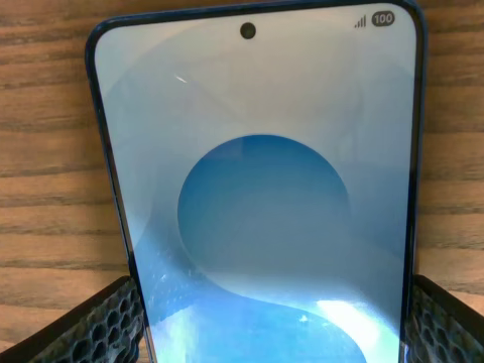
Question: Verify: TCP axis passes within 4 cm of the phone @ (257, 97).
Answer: nope

